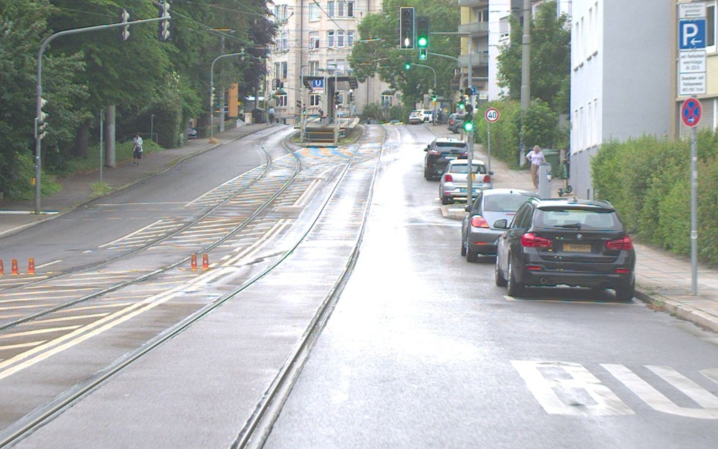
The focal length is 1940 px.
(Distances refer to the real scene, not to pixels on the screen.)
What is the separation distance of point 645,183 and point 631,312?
22856 millimetres

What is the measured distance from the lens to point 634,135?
54.9 meters

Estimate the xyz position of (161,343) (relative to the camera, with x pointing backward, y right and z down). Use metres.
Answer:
(-18.45, -1.87, 1.12)

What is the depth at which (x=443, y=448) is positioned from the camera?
440 inches

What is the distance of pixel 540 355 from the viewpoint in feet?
57.1

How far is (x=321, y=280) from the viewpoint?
2961cm

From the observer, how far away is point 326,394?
46.0 feet

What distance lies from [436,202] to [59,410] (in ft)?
161

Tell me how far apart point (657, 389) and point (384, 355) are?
126 inches

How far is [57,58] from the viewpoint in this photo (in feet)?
212

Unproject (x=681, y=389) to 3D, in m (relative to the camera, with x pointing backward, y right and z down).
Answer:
(-14.81, 2.46, 1.24)

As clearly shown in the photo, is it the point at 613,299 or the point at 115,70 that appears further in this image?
the point at 115,70

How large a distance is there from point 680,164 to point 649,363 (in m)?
28.7

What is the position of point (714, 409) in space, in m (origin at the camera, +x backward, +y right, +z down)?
(-13.61, 2.49, 1.28)

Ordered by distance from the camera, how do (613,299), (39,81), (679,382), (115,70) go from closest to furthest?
(679,382) → (613,299) → (39,81) → (115,70)

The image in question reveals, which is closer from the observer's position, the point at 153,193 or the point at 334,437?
the point at 334,437

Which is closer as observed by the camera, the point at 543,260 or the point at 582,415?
the point at 582,415

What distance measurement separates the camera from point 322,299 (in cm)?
2525

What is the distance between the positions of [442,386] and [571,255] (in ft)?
40.7

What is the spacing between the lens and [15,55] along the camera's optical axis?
5827cm

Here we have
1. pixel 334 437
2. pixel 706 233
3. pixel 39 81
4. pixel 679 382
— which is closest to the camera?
pixel 334 437

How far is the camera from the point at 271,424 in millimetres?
12350

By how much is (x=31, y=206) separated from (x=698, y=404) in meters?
48.6
